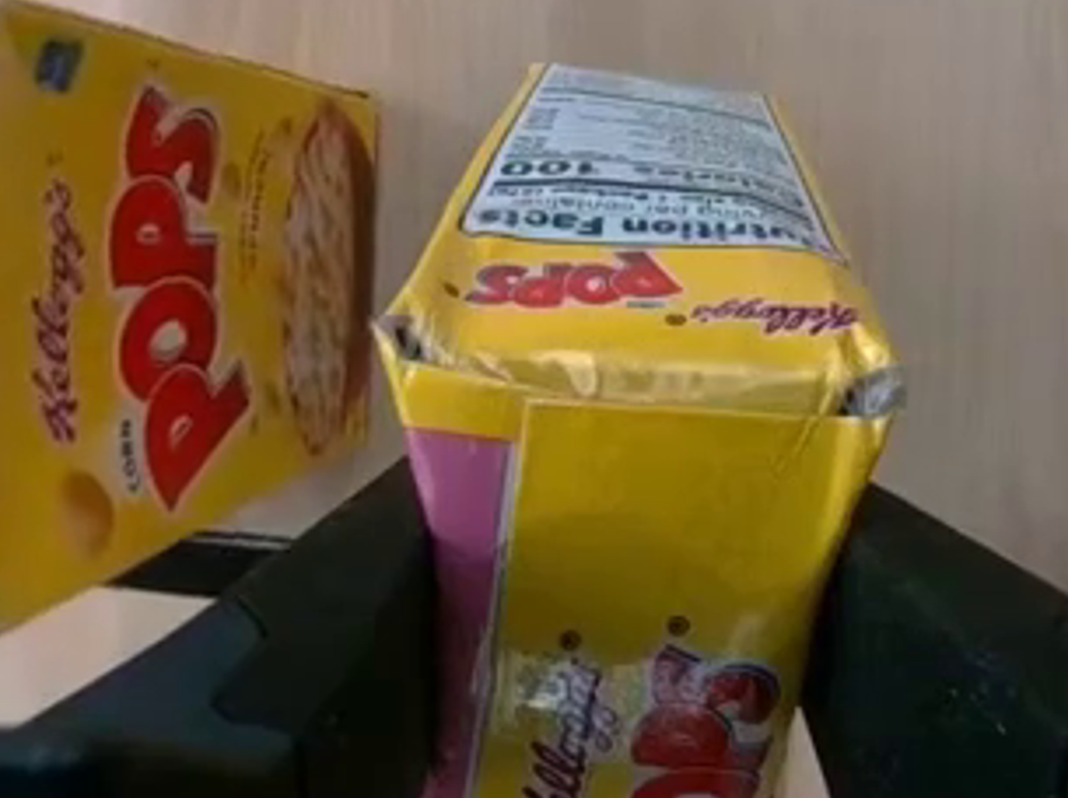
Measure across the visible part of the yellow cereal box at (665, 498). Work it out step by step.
True size ≈ 3.3 cm
Opposite edges: (421, 498), (856, 498)
Apparent size = 856 − 421 = 435 px
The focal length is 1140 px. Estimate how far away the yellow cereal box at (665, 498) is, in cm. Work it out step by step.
Distance from the camera = focal length × true size / apparent size = 1140 × 3.3 / 435 = 8.6 cm
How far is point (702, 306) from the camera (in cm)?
9.2
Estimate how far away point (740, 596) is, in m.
0.088
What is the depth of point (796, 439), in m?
0.085
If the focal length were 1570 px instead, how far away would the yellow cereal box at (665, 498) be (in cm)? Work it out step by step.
Distance from the camera = focal length × true size / apparent size = 1570 × 3.3 / 435 = 11.9 cm
